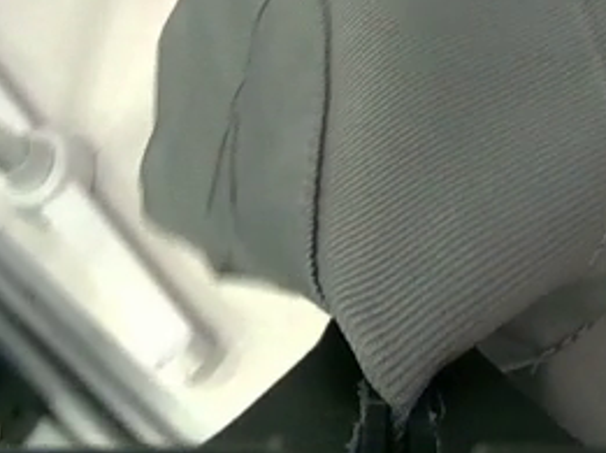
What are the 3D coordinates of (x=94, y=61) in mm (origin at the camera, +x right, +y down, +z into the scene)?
(-145, -116, 650)

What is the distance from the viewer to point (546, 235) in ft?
0.350

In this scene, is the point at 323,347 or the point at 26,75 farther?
the point at 26,75

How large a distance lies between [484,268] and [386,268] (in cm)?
1.1

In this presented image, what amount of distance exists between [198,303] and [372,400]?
18.27 inches

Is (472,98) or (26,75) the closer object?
(472,98)

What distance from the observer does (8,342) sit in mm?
595

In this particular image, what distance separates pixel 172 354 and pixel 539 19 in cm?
42.5

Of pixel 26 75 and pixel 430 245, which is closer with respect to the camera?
pixel 430 245

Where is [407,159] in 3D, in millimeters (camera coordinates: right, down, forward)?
(13, -8, 108)

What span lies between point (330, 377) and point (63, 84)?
0.591m

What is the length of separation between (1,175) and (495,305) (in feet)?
1.757

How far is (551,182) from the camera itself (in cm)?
10.9

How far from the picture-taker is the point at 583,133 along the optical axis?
0.368ft

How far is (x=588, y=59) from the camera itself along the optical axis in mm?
117

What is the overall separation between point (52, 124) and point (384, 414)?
591 millimetres

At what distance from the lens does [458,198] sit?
0.106 metres

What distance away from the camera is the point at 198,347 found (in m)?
0.525

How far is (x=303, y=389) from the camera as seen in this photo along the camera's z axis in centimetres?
9.8

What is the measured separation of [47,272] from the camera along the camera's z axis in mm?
608

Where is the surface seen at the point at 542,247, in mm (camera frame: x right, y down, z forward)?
(29, 3, 106)
